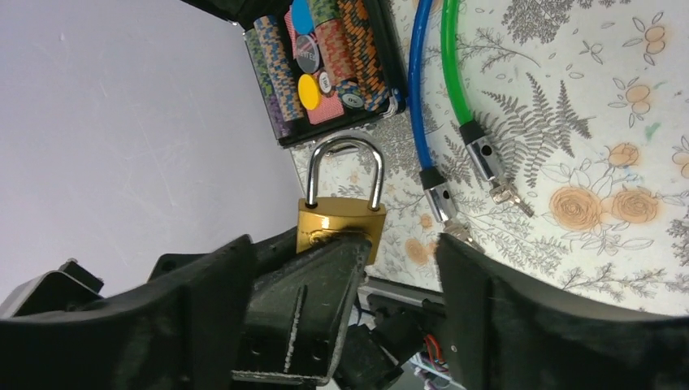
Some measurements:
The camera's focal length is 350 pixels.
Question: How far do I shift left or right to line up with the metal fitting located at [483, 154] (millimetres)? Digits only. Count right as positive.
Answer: +128

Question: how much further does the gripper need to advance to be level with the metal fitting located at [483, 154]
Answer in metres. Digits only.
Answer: 0.161

